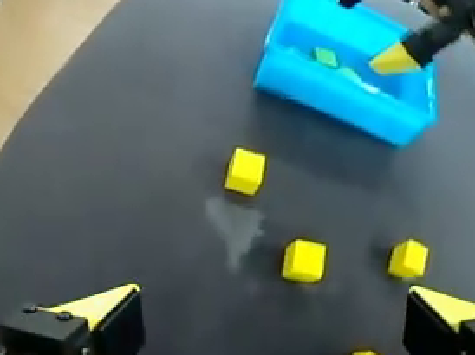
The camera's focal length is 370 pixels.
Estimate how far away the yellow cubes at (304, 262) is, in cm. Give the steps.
Real span ≈ 4.2 cm
Opposite edges: (304, 239), (304, 283)
Span in the image = 283 − 239 = 44 px
Depth = focal length × real span ÷ span in the image = 370 × 4.2 ÷ 44 = 35.3 cm
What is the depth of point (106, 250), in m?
0.299
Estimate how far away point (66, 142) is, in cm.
33.2
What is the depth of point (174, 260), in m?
0.317
